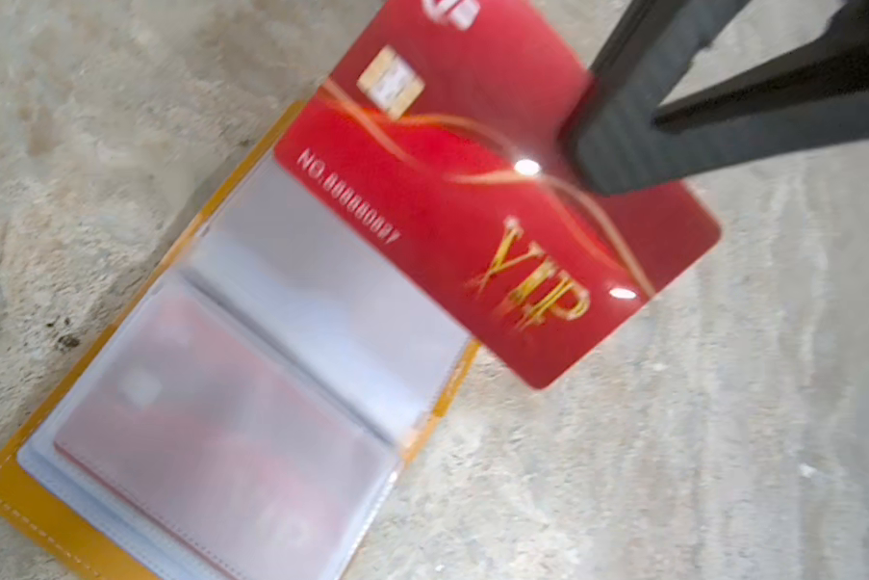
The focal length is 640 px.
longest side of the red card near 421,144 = 8.4 cm
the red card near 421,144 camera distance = 13.2 cm
